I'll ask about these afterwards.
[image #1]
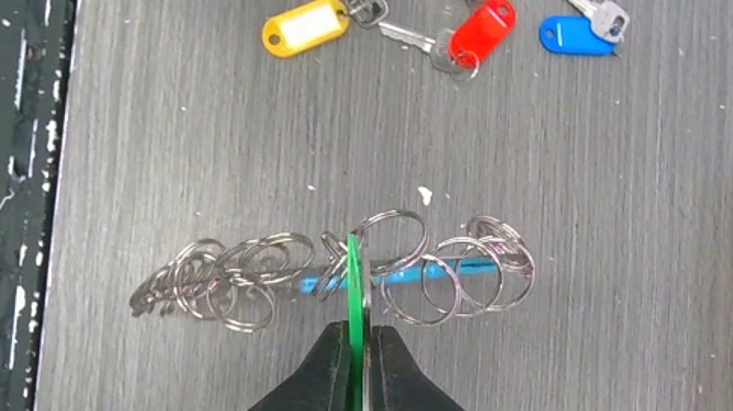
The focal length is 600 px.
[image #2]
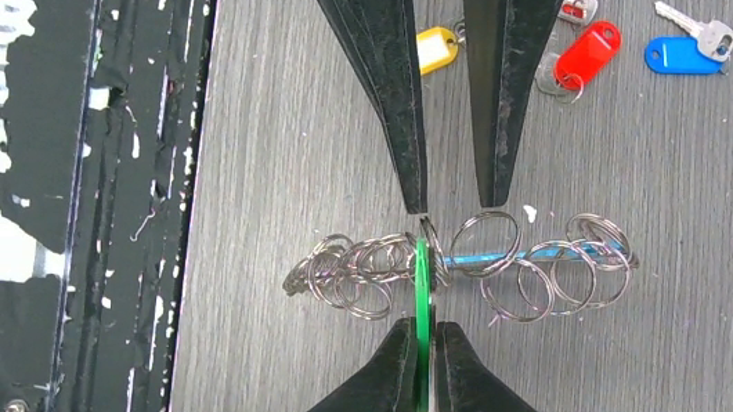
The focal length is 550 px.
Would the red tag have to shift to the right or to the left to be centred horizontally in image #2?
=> Left.
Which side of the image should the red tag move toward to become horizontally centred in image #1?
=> Left.
